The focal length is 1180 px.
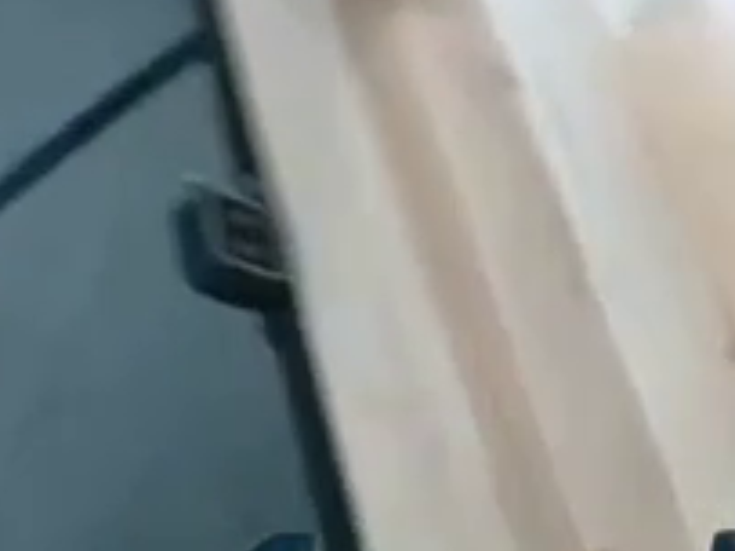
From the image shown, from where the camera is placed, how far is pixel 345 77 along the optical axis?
1.871ft

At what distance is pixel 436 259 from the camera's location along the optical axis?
51.0cm

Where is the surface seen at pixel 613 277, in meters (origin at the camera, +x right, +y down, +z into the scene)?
(0.097, 0.001, 0.460)

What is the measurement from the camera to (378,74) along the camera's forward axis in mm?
559

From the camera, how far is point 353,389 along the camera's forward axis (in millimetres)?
514

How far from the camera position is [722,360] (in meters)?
0.425

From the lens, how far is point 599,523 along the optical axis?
0.432 meters

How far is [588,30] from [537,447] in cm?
17.7

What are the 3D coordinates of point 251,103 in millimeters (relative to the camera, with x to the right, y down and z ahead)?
(-56, -84, 600)

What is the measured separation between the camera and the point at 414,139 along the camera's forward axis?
53.6 centimetres

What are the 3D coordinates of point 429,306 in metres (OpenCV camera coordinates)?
(0.027, 0.014, 0.505)

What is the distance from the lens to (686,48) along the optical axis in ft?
1.552

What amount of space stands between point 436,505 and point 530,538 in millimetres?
45

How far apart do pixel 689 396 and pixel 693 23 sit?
0.152 m

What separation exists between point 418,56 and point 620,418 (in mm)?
202

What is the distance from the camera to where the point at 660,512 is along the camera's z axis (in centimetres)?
42.0

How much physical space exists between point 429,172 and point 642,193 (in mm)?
103
